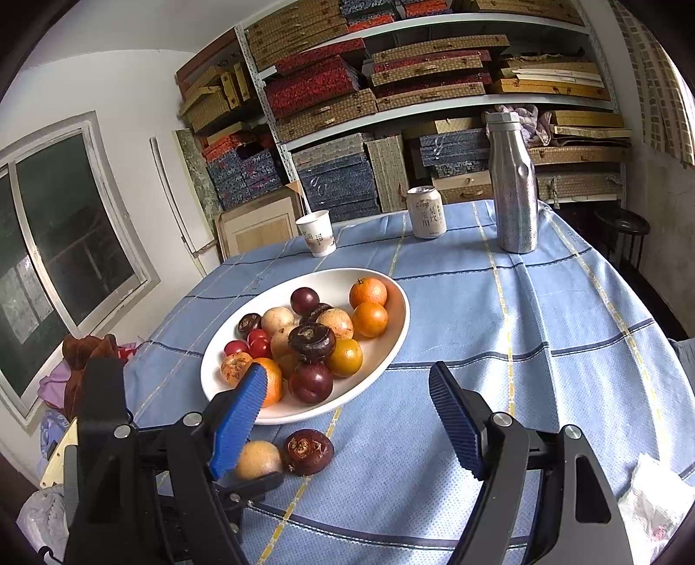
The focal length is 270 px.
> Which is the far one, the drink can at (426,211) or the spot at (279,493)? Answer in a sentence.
The farther one is the drink can at (426,211).
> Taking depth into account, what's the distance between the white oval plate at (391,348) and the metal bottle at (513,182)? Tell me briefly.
Just about 28.8 cm.
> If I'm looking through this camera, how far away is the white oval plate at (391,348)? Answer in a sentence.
I'd say 23.9 cm.
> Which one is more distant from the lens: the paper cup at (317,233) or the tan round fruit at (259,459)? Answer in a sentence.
I think the paper cup.
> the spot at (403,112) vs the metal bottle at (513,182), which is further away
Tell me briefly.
The spot at (403,112), by depth.
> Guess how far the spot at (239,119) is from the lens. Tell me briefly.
About 141.9 cm.
